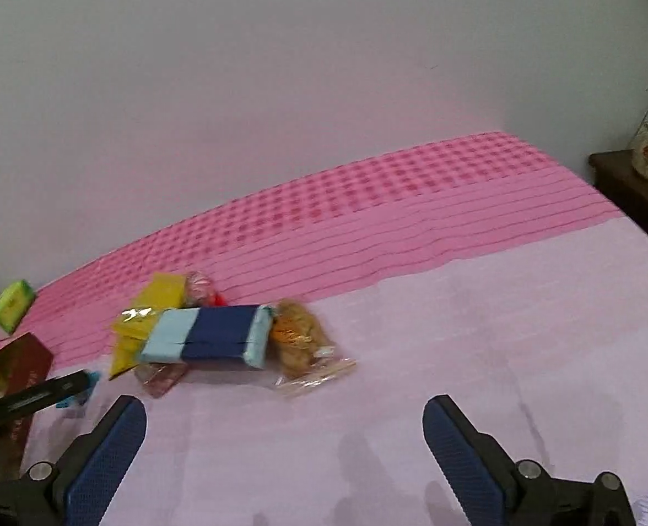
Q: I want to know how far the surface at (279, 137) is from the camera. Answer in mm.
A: 498 millimetres from the camera.
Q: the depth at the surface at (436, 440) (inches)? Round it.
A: Approximately 4 inches.
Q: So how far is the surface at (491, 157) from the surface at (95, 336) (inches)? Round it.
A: Best guess: 24 inches.
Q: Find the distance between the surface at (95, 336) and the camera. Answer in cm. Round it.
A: It's about 36 centimetres away.
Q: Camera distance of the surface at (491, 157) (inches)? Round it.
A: 17 inches.
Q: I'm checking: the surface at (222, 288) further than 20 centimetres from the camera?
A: Yes.
